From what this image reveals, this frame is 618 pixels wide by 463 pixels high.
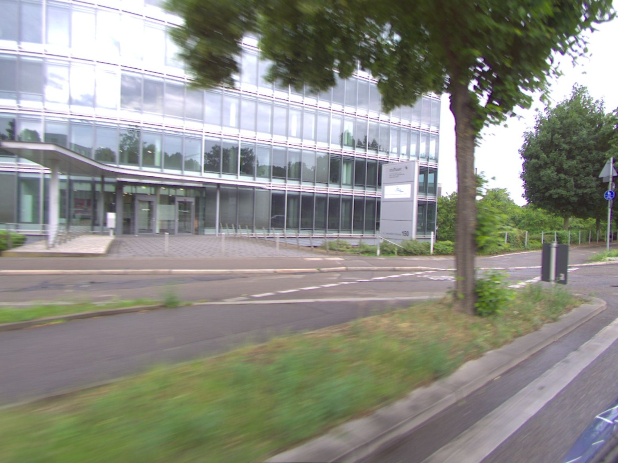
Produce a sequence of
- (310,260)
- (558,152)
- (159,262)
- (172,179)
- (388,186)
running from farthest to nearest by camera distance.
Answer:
(558,152), (172,179), (388,186), (310,260), (159,262)

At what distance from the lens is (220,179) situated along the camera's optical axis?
26.1m

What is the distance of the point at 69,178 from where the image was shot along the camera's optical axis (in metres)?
24.5

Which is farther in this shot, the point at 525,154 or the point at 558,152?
the point at 525,154

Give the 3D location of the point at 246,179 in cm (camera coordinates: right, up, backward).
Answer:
(-450, 356, -2742)

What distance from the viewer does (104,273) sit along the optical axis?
11.6 m

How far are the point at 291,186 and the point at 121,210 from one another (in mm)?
13399

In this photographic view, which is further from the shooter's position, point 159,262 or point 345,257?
point 345,257

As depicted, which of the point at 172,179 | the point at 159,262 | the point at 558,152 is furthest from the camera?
the point at 558,152

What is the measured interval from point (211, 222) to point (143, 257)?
580 inches

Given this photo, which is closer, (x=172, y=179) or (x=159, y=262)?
(x=159, y=262)

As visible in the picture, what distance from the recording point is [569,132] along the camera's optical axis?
2919cm

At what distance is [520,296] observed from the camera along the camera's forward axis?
23.3 ft

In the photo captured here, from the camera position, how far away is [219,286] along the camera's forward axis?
9.29 metres

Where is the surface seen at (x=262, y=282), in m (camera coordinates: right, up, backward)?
(-1.21, -1.28, -10.01)

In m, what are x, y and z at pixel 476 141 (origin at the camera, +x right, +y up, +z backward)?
(2.40, 1.25, -5.55)

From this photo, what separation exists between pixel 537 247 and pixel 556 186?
11173 mm

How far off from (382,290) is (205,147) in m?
22.9

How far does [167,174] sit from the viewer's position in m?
23.5

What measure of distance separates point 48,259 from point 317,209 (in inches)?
969

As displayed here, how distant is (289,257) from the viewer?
15.1m

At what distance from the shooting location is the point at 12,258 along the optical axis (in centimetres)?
1340

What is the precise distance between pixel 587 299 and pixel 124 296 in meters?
8.96
